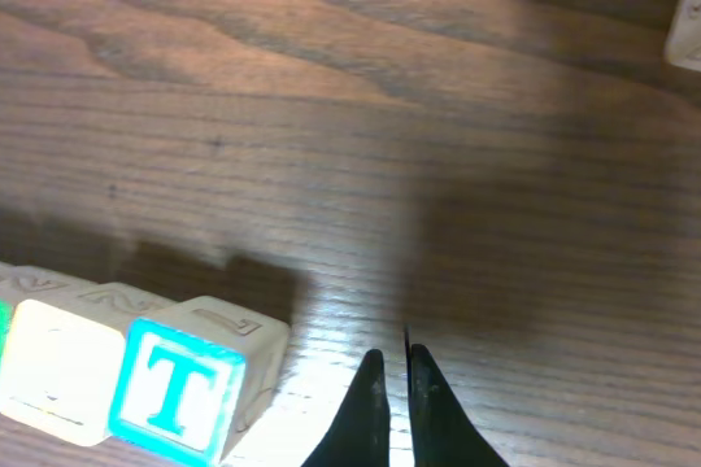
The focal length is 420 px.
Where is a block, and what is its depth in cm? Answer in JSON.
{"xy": [204, 345], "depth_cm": 9.8}
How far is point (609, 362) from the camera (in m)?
0.115
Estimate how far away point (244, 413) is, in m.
0.107
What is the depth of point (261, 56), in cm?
12.6
